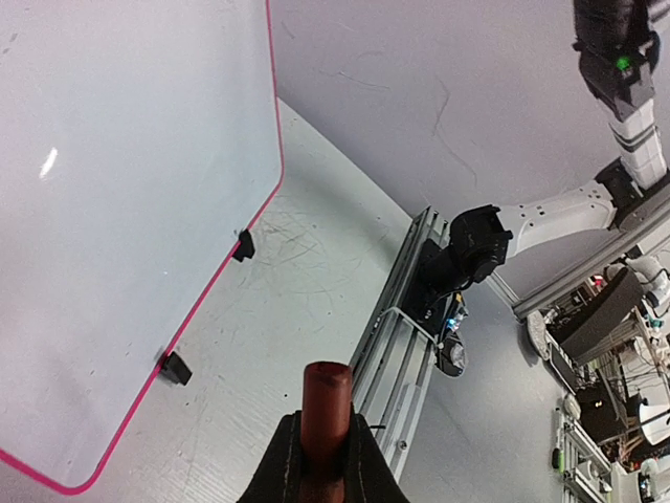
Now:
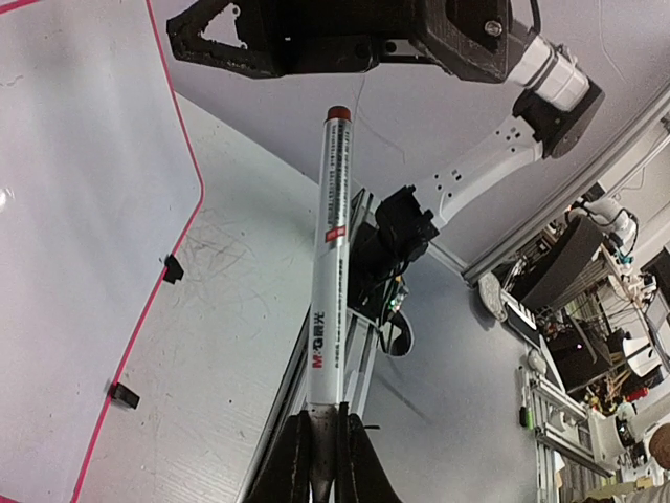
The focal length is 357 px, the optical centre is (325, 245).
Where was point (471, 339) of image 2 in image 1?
[516, 372]
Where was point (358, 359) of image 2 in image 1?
[415, 373]
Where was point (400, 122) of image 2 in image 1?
[477, 144]
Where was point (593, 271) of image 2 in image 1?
[622, 331]
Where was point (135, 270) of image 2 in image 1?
[211, 236]
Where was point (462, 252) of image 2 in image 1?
[516, 285]
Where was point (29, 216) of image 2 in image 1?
[122, 139]
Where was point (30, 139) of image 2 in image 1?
[141, 59]
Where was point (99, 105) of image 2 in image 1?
[210, 53]
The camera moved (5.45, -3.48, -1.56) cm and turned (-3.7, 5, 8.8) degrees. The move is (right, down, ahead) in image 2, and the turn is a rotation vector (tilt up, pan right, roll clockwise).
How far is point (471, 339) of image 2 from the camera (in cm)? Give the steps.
In image 1: (516, 372)
Lens distortion: too large to triangulate
Depth ≈ 63.4 cm
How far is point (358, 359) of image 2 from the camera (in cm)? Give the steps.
In image 1: (415, 373)
Lens distortion: too large to triangulate
Depth ≈ 45.5 cm
